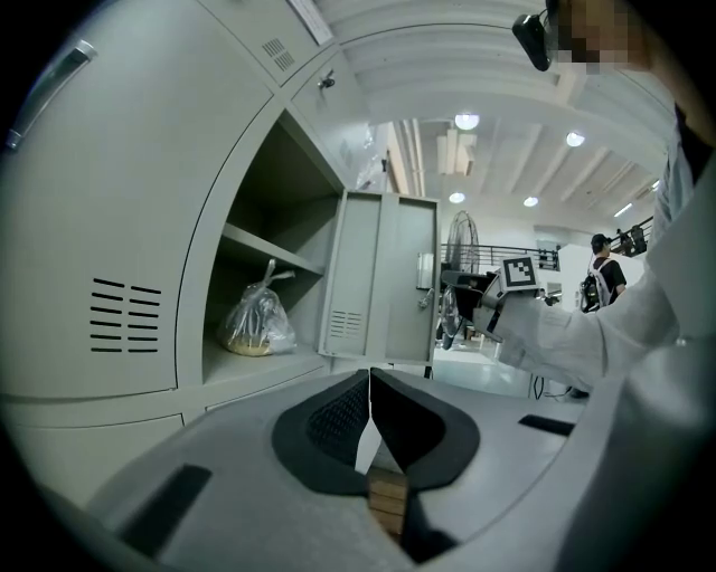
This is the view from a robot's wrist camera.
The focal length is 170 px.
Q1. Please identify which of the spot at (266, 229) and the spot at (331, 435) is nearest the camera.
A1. spot at (331, 435)

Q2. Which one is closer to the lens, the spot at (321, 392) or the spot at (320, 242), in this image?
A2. spot at (321, 392)

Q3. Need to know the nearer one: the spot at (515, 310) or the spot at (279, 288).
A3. spot at (515, 310)

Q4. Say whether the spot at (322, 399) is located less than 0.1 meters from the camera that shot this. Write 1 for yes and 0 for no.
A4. 1

